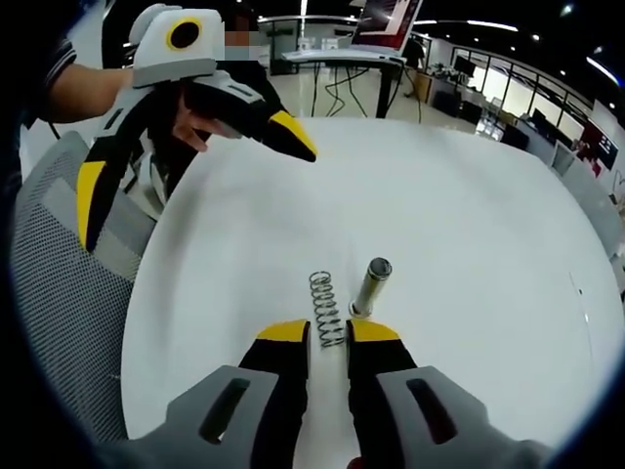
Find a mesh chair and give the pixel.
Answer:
(68, 323)

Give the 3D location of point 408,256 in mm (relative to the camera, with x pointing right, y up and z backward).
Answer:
(75, -21, -167)

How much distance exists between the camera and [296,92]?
300.4cm

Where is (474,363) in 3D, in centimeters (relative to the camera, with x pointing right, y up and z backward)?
(11.5, -9.9, -9.9)

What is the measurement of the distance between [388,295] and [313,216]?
9.9cm

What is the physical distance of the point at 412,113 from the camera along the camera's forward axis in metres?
2.964

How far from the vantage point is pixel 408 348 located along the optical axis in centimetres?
11.5

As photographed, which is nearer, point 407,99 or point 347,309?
point 347,309

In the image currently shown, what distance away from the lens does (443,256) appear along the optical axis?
0.544 feet

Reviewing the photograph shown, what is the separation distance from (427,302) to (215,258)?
0.177 metres

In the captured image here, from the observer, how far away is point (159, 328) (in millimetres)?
113

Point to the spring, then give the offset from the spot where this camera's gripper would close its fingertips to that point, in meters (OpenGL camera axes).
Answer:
(324,308), offset (-0.002, 0.009, -0.011)

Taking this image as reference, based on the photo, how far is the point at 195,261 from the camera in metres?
0.158

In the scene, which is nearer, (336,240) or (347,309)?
(347,309)

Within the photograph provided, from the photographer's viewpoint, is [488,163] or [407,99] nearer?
[488,163]

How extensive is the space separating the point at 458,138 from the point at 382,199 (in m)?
0.378

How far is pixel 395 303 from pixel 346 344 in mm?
47

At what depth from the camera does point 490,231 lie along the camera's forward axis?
189 millimetres

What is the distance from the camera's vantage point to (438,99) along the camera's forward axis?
3.243 meters
